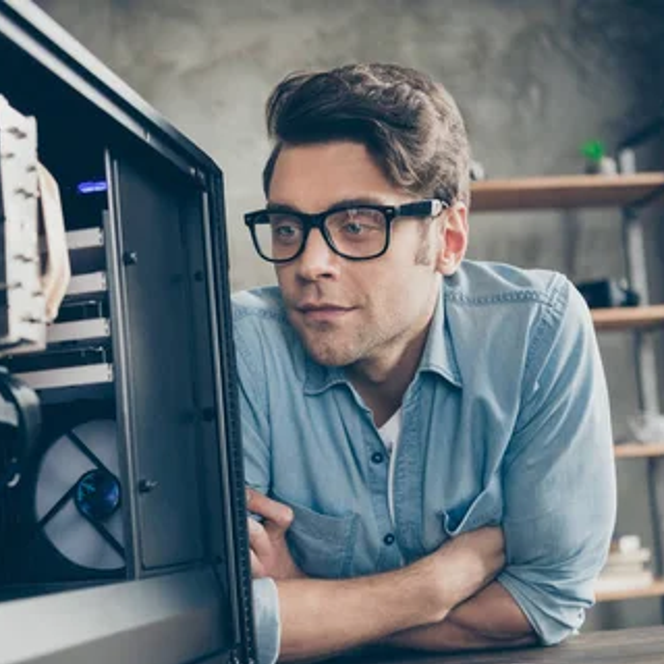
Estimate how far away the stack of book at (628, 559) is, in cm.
318.0
